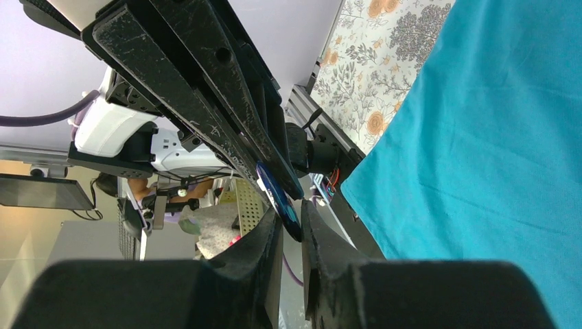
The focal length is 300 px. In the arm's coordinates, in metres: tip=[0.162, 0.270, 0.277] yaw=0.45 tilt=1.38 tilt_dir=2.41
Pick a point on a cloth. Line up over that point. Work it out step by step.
Cloth: pixel (461, 191)
Spot straight below the gripper: (562, 221)
Error right in the picture: about -0.090 m
Error up in the picture: about 0.042 m
Picture right, in the arm's axes = (cos(yaw), sin(yaw)) = (cos(0.45), sin(0.45)) = (0.900, 0.435)
Picture up, in the arm's axes = (-sin(yaw), cos(yaw)) = (-0.435, 0.900)
Move = error right * picture right + error up * picture up = -0.090 * (0.900, 0.435) + 0.042 * (-0.435, 0.900) = (-0.099, -0.001) m
Target = tip + move = (0.162, 0.270) + (-0.099, -0.001) = (0.063, 0.269) m
Distance to move = sqrt((-0.099)^2 + (-0.001)^2) = 0.099 m
Already lined up (within 0.02 m)? 0.099 >= 0.02, so no
